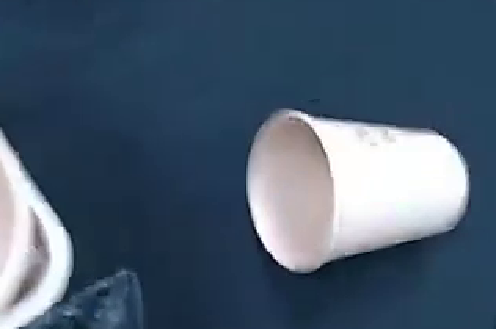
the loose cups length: 11.1 centimeters.
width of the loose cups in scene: 6.4 centimeters.
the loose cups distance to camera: 32.2 centimeters.
